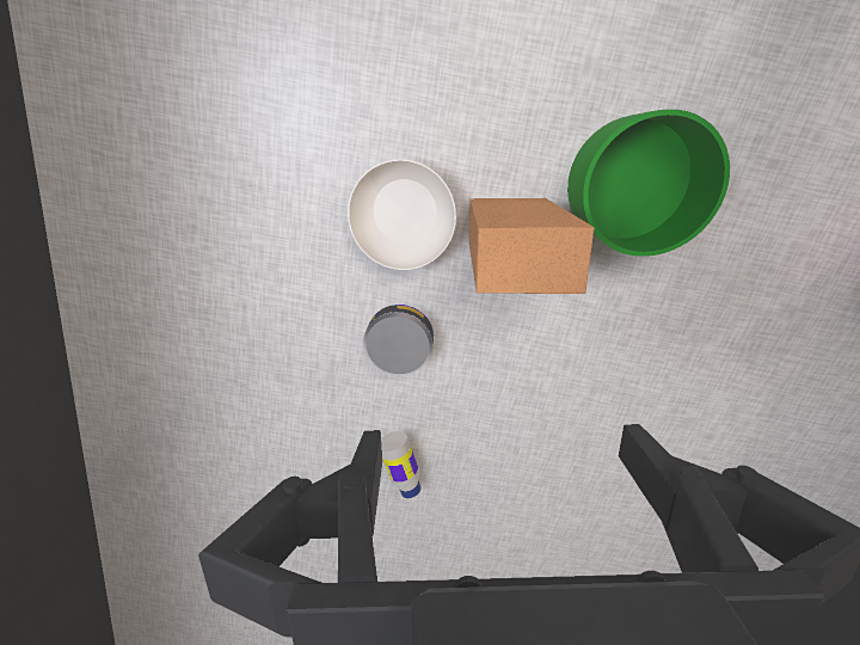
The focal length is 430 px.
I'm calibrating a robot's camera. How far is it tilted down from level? roughly 67 deg
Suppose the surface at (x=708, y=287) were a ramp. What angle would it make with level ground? roughly 0 deg
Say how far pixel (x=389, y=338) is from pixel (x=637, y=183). roughly 324 millimetres
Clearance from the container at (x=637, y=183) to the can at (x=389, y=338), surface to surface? roughly 207 millimetres
